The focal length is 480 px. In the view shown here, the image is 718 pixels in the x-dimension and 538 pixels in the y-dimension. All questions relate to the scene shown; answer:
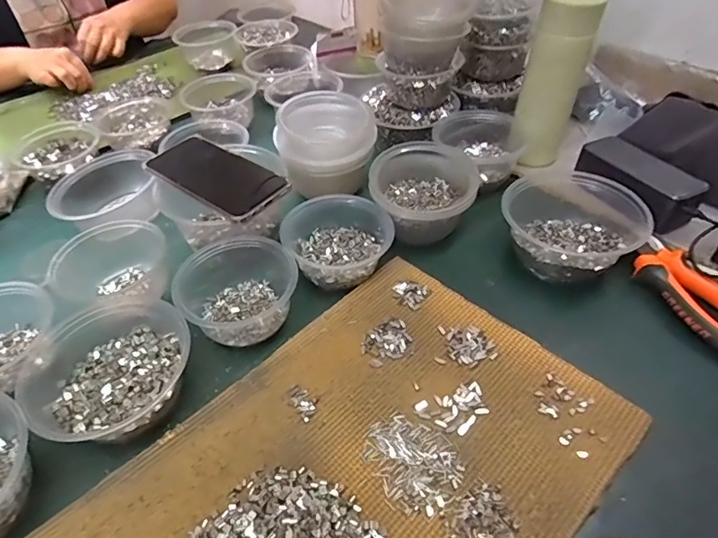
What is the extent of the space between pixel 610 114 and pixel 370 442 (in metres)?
0.570

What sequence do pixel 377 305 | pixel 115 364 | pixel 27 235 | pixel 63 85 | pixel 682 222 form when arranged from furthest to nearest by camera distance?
pixel 63 85 → pixel 27 235 → pixel 682 222 → pixel 377 305 → pixel 115 364

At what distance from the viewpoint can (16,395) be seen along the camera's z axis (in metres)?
0.351

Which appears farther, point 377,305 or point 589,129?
point 589,129

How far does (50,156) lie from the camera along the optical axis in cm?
64.1

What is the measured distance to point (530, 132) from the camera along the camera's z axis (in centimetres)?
62.5

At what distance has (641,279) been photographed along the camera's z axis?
498 mm

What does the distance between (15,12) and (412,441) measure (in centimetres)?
102.3

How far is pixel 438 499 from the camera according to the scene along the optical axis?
1.135 ft

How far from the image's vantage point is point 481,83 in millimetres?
686

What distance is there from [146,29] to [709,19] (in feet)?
3.183

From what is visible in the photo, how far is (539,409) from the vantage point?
394mm

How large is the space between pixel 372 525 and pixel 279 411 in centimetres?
11.8

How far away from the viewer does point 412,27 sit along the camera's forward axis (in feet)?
1.865

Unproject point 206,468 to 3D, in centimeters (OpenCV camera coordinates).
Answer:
(-12.1, 15.8, 37.0)

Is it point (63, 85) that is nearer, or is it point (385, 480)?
point (385, 480)

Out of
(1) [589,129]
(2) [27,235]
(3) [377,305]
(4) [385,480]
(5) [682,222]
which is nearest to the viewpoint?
(4) [385,480]

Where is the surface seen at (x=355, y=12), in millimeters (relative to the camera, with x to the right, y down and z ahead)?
(-7, -431, 803)

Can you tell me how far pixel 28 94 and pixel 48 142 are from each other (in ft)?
1.024

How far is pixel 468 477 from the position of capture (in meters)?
0.358

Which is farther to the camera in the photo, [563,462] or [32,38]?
[32,38]

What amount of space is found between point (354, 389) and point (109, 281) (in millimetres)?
303

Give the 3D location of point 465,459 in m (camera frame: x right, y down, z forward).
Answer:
(0.080, 0.145, 0.368)
